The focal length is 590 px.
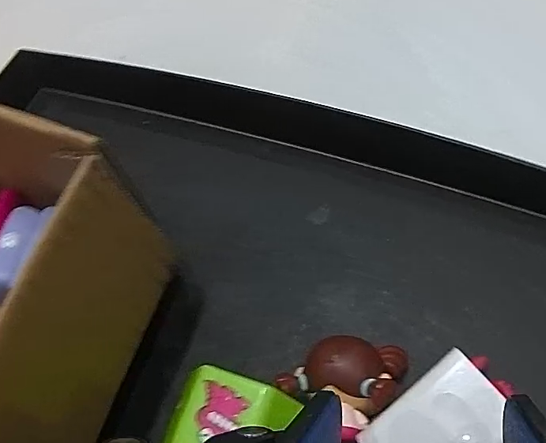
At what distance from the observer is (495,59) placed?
31.6cm

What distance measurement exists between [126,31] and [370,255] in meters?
0.24

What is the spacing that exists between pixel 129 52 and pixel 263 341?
22.5cm

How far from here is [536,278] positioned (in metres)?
0.24

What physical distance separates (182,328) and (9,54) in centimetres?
27.8

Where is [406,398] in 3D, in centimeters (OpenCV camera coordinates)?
(4.3, 5.9, 18.7)

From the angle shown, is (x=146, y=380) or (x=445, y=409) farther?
(x=146, y=380)

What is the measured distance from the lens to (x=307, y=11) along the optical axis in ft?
1.20

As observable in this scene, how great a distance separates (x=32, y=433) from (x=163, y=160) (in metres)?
0.17

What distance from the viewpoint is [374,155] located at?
278 mm

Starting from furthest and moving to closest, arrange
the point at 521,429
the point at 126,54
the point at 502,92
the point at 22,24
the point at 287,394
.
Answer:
the point at 22,24 → the point at 126,54 → the point at 502,92 → the point at 287,394 → the point at 521,429

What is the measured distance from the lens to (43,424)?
0.638 feet

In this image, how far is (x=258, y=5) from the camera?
1.235 ft

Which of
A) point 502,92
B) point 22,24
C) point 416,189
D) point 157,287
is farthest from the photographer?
point 22,24

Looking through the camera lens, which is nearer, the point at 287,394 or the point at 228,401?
the point at 228,401

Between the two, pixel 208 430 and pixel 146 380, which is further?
pixel 146 380

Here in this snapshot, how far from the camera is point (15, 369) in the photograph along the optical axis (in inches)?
7.07

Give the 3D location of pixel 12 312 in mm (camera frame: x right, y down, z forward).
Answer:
(-85, 27, 175)

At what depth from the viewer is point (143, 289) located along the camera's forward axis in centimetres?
23.8

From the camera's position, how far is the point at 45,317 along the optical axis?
19.0 cm

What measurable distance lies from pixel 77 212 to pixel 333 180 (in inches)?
5.23

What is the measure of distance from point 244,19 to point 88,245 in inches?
8.73

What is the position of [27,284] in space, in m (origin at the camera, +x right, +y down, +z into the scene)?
(-0.081, 0.018, 0.179)
